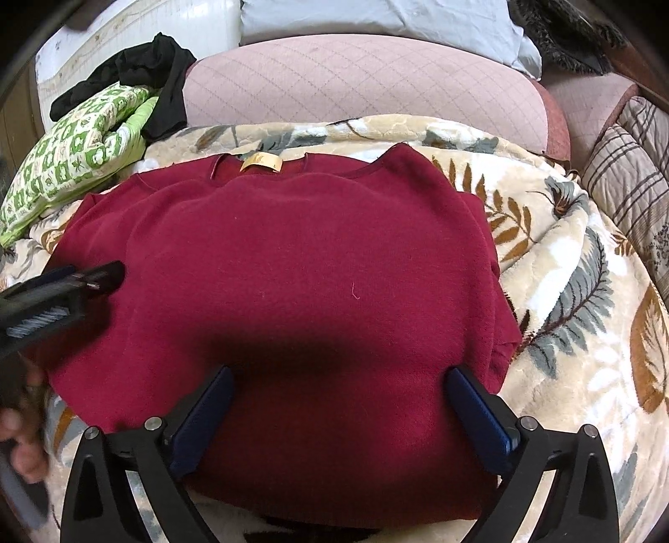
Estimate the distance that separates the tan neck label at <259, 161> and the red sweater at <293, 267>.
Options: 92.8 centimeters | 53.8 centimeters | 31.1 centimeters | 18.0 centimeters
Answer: 18.0 centimeters
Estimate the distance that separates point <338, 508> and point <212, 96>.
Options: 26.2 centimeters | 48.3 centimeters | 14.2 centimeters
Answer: 48.3 centimeters
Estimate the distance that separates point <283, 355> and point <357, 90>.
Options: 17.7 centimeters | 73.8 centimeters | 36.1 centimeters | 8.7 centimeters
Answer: 36.1 centimeters
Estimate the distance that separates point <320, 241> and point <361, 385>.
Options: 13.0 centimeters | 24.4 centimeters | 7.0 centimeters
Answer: 7.0 centimeters
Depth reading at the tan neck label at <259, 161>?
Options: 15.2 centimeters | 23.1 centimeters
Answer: 23.1 centimeters
